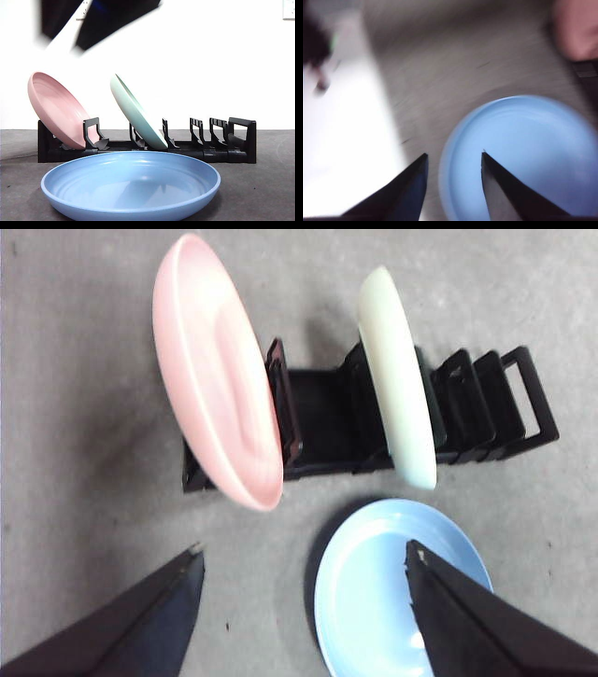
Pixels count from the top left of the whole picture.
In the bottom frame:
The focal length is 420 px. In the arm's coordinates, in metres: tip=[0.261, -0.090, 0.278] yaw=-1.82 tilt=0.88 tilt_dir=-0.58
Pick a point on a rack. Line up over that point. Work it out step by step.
Rack: at (318, 416)
Spot straight below the gripper: (189, 623)
Error right in the image ≈ 0.103 m
Error up in the image ≈ 0.201 m
Image right, in the arm's axes = (cos(yaw), sin(yaw)) = (cos(-1.82), sin(-1.82)) = (-0.247, -0.969)
Image up, in the arm's axes = (-sin(yaw), cos(yaw)) = (0.969, -0.247)
Move = error right * image right + error up * image up = 0.103 * (-0.247, -0.969) + 0.201 * (0.969, -0.247) = (0.169, -0.149) m
New position = tip + move = (0.261, -0.090) + (0.169, -0.149) = (0.430, -0.239) m
Distance to move = sqrt(0.169^2 + (-0.149)^2) = 0.225 m
Lined up to begin with (within 0.02 m)? 0.225 >= 0.02, so no
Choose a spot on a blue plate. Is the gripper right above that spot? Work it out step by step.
Blue plate: at (374, 594)
Spot straight below the gripper: (189, 623)
Error right in the image ≈ 0.165 m
Error up in the image ≈ 0.029 m
Image right, in the arm's axes = (cos(yaw), sin(yaw)) = (cos(-1.82), sin(-1.82)) = (-0.247, -0.969)
Image up, in the arm's axes = (-sin(yaw), cos(yaw)) = (0.969, -0.247)
Move = error right * image right + error up * image up = 0.165 * (-0.247, -0.969) + 0.029 * (0.969, -0.247) = (-0.013, -0.167) m
New position = tip + move = (0.261, -0.090) + (-0.013, -0.167) = (0.248, -0.257) m
Distance to move = sqrt((-0.013)^2 + (-0.167)^2) = 0.168 m
Lined up (within 0.02 m)? 0.168 >= 0.02, so no
